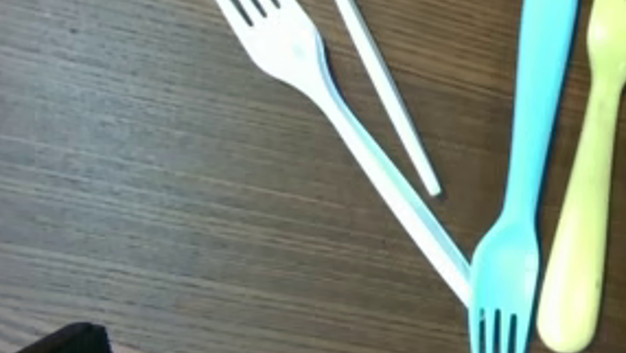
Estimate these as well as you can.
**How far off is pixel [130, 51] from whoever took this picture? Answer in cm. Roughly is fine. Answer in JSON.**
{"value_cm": 28}

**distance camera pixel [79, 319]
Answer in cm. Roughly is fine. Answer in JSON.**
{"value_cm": 27}

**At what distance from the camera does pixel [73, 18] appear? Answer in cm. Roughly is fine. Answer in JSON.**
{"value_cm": 29}

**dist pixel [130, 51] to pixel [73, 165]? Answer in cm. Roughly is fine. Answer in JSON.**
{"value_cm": 5}

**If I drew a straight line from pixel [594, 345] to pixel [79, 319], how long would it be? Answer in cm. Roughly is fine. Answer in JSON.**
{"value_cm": 18}

